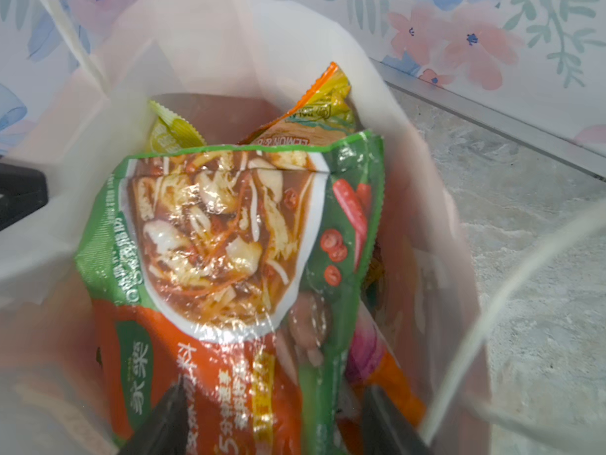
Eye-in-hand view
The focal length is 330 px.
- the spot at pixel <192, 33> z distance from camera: 6.1 inches
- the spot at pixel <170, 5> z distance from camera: 5.6 inches
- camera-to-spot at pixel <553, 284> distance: 13.4 inches
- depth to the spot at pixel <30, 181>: 5.0 inches
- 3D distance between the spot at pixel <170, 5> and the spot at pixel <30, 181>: 3.7 inches
